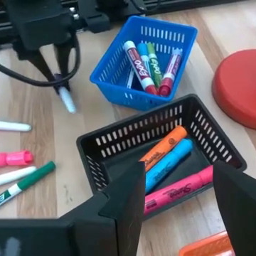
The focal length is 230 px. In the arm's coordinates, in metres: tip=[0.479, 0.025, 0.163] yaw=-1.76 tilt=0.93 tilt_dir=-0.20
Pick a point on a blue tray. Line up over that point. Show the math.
Blue tray: pixel (179, 37)
Spot straight below the gripper: (165, 230)
Error right in the picture ≈ 0.026 m
Error up in the picture ≈ 0.278 m
Picture right, in the arm's axes = (cos(yaw), sin(yaw)) = (cos(-1.76), sin(-1.76)) = (-0.188, -0.982)
Picture up, in the arm's axes = (-sin(yaw), cos(yaw)) = (0.982, -0.188)
Move = error right × picture right + error up × picture up = 0.026 × (-0.188, -0.982) + 0.278 × (0.982, -0.188) = (0.268, -0.078) m
New position = tip + move = (0.479, 0.025) + (0.268, -0.078) = (0.747, -0.053) m
Length of the move = √(0.268² + (-0.078)²) = 0.279 m
Lined up to begin with (within 0.02 m)? 0.279 ≥ 0.02, so no
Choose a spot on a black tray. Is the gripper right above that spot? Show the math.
Black tray: pixel (98, 160)
Spot straight below the gripper: (165, 230)
Error right in the picture ≈ -0.082 m
Error up in the picture ≈ 0.079 m
Picture right, in the arm's axes = (cos(yaw), sin(yaw)) = (cos(-1.76), sin(-1.76)) = (-0.188, -0.982)
Picture up, in the arm's axes = (-sin(yaw), cos(yaw)) = (0.982, -0.188)
Move = error right × picture right + error up × picture up = -0.082 × (-0.188, -0.982) + 0.079 × (0.982, -0.188) = (0.093, 0.066) m
New position = tip + move = (0.479, 0.025) + (0.093, 0.066) = (0.572, 0.091) m
Length of the move = √(0.093² + 0.066²) = 0.114 m
Lined up (within 0.02 m)? 0.114 ≥ 0.02, so no
